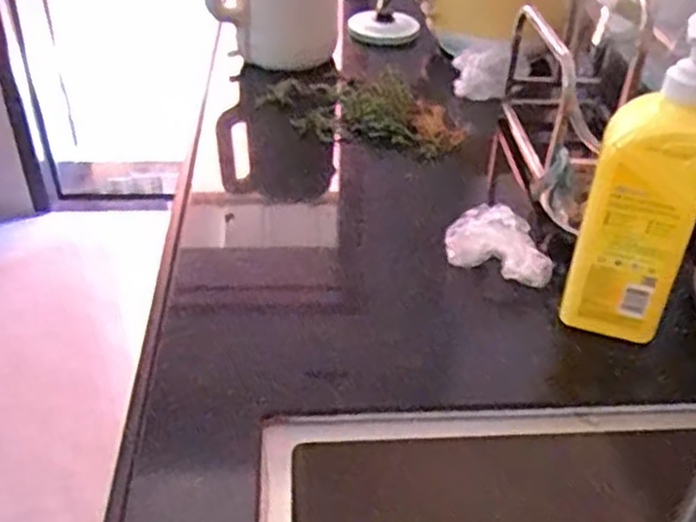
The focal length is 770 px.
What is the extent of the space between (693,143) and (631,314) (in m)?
0.166

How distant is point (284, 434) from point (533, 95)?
2.142 feet

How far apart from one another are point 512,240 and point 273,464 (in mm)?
321

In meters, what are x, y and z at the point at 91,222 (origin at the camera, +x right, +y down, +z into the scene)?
(-0.712, -0.107, 2.176)

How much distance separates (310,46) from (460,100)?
9.53 inches

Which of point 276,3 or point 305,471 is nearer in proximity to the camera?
point 305,471

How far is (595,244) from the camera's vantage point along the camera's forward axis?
0.643m

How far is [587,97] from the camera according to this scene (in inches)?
40.54

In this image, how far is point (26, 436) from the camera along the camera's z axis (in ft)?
5.668

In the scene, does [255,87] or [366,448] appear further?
[255,87]

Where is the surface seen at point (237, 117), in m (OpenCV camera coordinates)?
(-0.162, -0.210, 1.135)

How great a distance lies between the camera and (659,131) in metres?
0.569

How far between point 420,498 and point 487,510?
6.3 centimetres

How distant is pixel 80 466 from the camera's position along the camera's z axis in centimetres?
158.4

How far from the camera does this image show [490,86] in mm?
1090

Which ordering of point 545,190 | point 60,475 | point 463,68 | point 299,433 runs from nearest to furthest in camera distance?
point 299,433, point 545,190, point 463,68, point 60,475

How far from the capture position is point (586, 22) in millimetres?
983

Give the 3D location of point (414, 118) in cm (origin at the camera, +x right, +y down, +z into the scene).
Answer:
(8.4, -18.0, 97.4)

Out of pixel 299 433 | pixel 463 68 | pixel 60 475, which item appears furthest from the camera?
pixel 60 475

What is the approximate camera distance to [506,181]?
1.146 metres

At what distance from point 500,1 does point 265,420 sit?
0.820 metres

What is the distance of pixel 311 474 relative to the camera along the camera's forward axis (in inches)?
24.28
